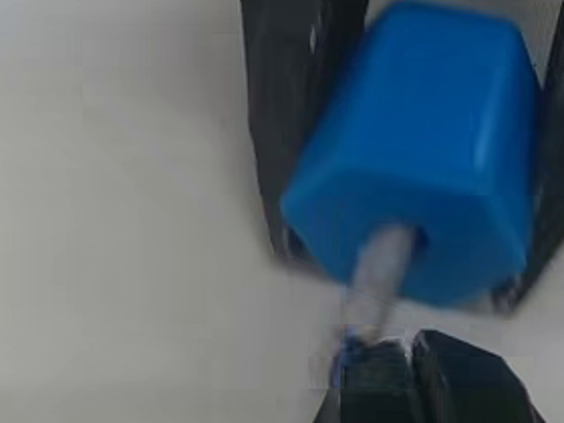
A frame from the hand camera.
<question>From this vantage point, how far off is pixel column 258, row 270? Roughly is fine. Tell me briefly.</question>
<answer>It's 5 in away.</answer>
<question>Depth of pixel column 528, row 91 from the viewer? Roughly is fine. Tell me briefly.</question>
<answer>I'd estimate 4 in.</answer>
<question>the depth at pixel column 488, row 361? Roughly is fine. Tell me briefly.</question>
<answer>Roughly 3 in from the viewpoint.</answer>
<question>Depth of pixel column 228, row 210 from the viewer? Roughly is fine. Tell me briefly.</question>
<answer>Its depth is about 5 in.</answer>
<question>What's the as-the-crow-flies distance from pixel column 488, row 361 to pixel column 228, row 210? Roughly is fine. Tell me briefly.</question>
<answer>2 in or so.</answer>
